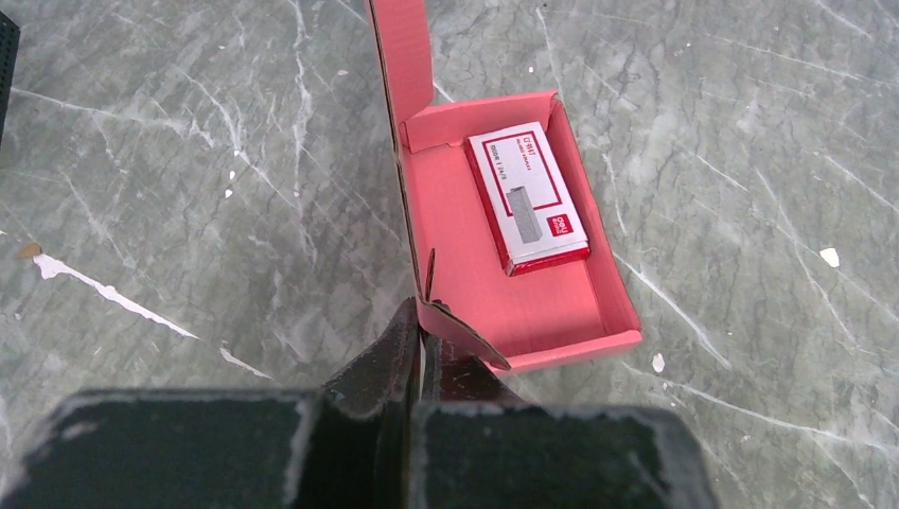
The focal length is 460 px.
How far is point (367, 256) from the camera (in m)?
0.23
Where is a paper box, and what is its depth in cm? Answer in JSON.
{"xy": [550, 317], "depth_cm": 21.0}
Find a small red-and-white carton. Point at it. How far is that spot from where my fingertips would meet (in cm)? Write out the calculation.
Where the fingertips would meet: at (429, 311), depth ~ 14.9 cm
Small red-and-white carton: at (538, 232), depth ~ 20.8 cm
Ahead = object depth - fingertip depth = 20.8 - 14.9 = 5.9 cm
Right of the fingertips ~ 4.7 cm
Down from the fingertips ~ -2.9 cm
Distance = sqrt(ahead**2 + right**2 + down**2) = sqrt(5.9**2 + 4.7**2 + (-2.9)**2) = 8.1 cm
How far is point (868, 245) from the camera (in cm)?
22.7
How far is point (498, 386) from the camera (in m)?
0.08
